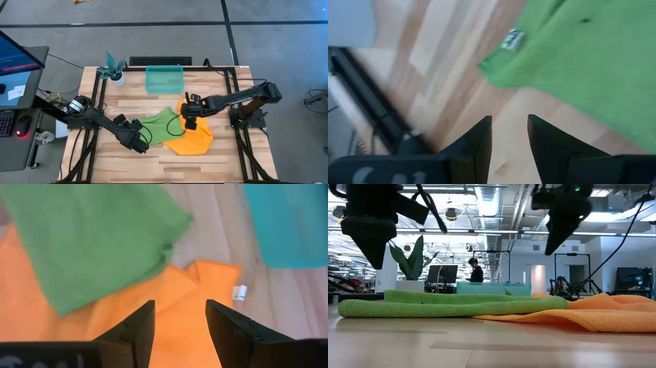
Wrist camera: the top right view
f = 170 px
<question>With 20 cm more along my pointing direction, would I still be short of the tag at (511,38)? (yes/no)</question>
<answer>No</answer>
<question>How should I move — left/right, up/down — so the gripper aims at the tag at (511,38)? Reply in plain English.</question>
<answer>Just 0.9 cm to the right and 5.0 cm up.</answer>
